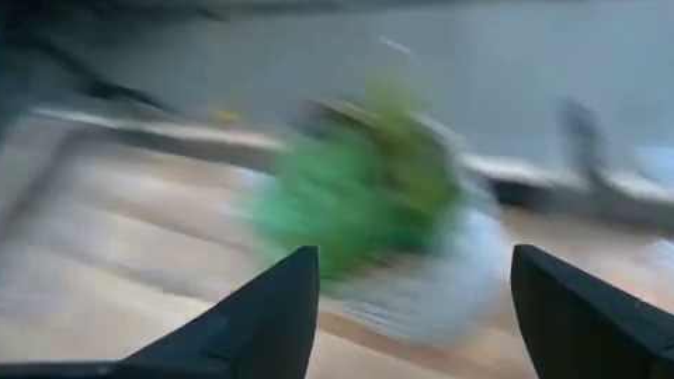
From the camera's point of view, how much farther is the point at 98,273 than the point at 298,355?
About 48.3 centimeters

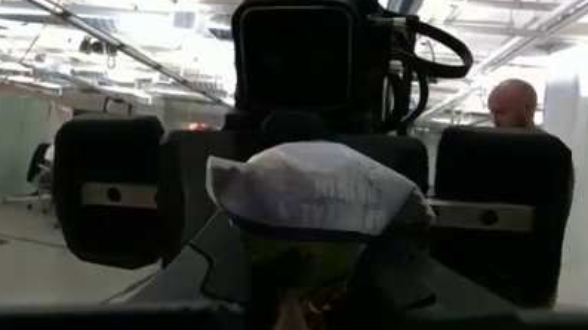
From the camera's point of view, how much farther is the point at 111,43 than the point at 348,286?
About 535.6 centimeters

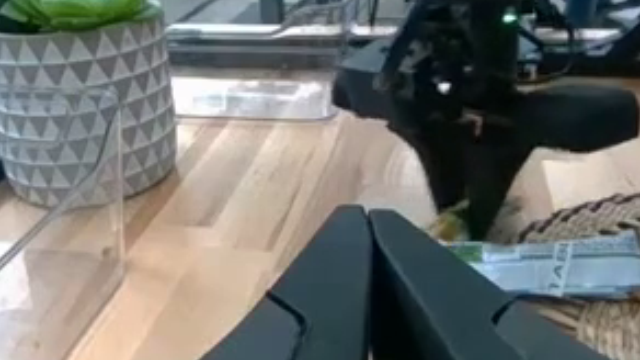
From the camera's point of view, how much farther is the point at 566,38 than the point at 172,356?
About 40.5 centimeters

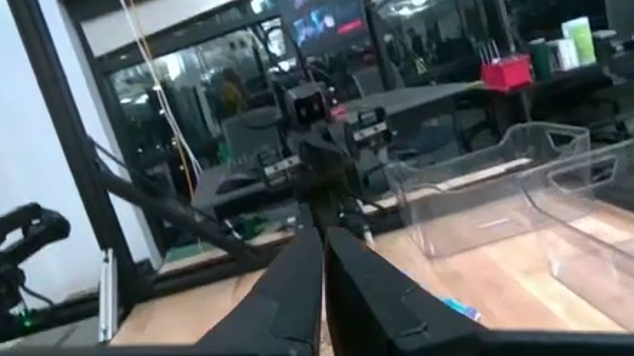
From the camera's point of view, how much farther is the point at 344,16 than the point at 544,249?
About 65.5 centimeters

